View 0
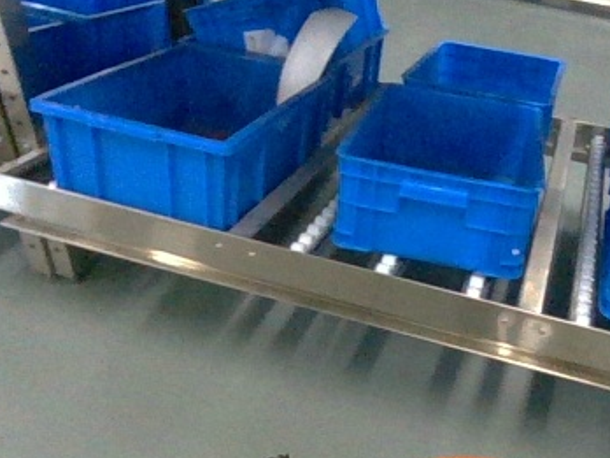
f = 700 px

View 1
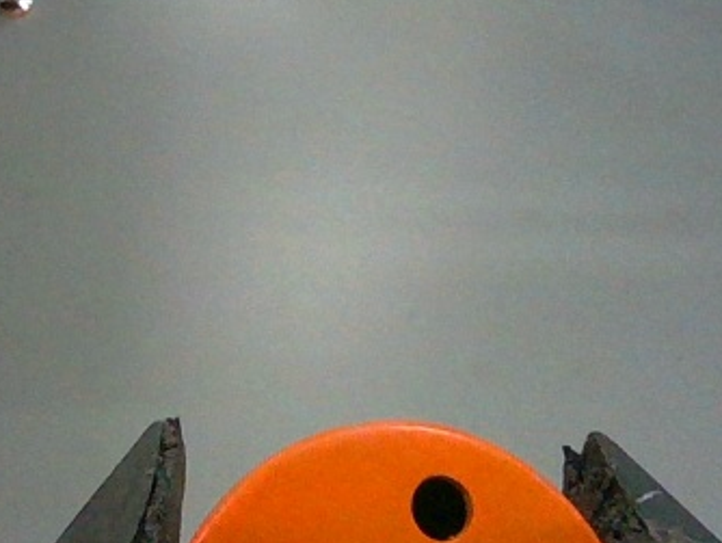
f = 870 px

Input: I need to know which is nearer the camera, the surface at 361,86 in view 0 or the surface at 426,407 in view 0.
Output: surface at 426,407 in view 0
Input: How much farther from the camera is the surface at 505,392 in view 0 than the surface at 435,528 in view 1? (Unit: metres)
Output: 1.3
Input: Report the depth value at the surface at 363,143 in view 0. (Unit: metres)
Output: 1.3
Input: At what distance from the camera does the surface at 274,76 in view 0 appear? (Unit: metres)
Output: 1.5
